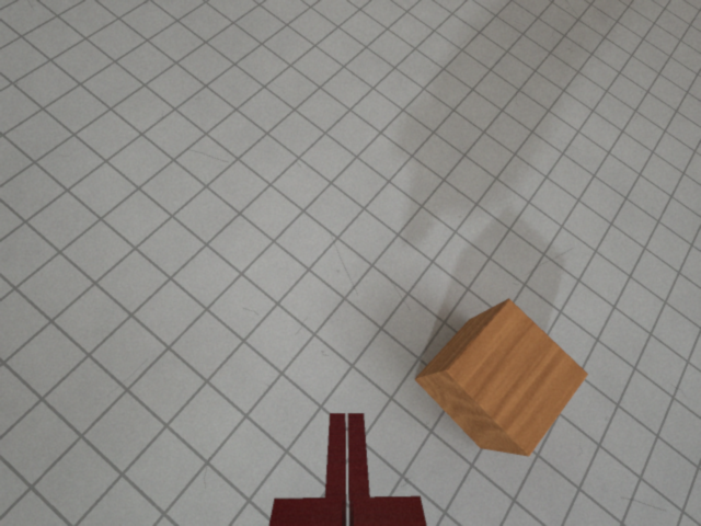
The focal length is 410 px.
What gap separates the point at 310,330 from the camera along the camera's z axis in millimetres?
212

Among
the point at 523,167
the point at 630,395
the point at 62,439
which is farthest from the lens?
the point at 523,167

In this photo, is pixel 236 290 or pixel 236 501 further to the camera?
pixel 236 290

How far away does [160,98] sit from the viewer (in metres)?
0.247

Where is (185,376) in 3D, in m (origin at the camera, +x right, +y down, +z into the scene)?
(-0.078, 0.054, 0.196)

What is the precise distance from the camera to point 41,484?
0.174m

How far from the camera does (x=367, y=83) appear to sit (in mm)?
273

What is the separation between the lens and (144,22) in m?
0.264

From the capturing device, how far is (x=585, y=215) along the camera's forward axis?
0.860ft

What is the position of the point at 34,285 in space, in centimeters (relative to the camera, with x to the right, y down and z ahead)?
(-15.3, 1.1, 20.0)

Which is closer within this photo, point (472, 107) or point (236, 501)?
point (236, 501)

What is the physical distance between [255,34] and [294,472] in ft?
0.864

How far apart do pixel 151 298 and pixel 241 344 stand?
0.165 ft

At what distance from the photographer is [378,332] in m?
0.217

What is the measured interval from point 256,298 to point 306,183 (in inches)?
2.90

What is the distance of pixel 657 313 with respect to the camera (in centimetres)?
24.5

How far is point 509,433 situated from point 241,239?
157 millimetres
